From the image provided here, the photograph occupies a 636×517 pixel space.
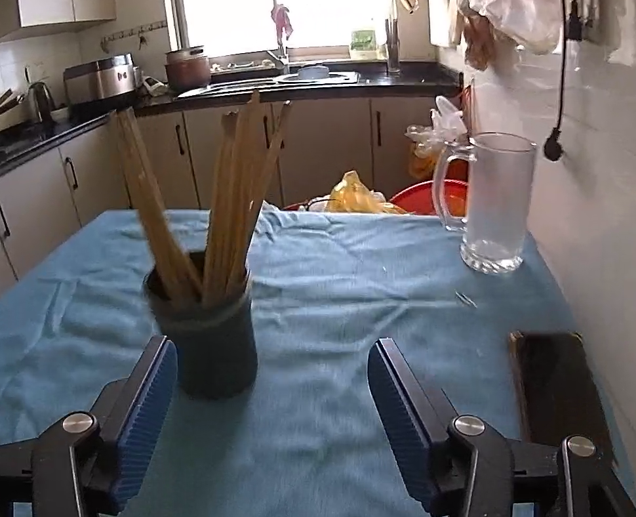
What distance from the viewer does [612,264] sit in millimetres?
443

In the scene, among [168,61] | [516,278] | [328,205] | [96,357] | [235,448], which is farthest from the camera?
[168,61]

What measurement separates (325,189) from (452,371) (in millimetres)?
1300

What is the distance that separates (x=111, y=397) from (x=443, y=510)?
0.078 m

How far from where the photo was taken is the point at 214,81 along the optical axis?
1.884 m

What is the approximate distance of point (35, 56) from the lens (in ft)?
4.902

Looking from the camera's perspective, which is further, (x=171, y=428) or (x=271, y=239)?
(x=271, y=239)

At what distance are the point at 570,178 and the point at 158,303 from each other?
632mm

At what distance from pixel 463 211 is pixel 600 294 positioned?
45.9cm

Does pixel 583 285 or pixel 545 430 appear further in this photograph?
pixel 583 285

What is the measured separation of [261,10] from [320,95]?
2.783 feet

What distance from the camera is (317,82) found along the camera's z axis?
1.420 m

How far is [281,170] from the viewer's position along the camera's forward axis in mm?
1553

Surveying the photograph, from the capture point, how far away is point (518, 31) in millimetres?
515

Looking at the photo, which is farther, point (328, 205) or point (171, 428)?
point (328, 205)

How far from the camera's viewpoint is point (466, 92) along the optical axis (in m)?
1.189

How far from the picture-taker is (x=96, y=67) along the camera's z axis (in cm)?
136.7

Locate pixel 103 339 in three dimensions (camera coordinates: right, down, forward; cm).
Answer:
(-21.9, 8.7, 36.9)

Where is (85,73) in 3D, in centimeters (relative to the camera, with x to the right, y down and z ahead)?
(-97.7, -79.3, 137.9)

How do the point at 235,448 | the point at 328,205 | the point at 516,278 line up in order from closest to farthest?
the point at 235,448 → the point at 516,278 → the point at 328,205

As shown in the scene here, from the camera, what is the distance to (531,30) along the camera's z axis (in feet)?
1.646

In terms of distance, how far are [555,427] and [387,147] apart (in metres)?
1.308

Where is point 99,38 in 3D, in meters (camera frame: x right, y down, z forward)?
(-1.211, -1.254, 1.792)
